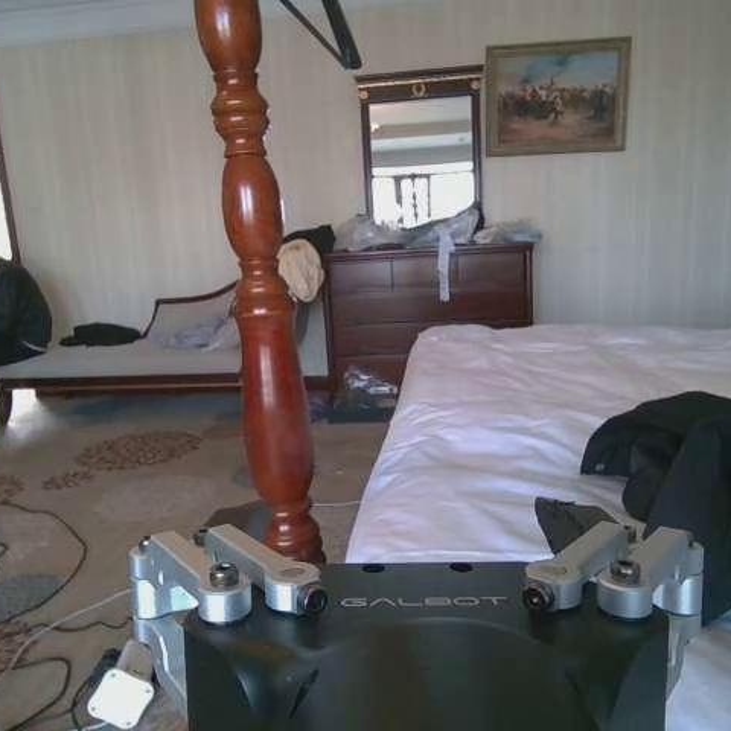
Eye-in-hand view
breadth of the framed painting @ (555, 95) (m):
0.82
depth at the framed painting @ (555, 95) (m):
3.51
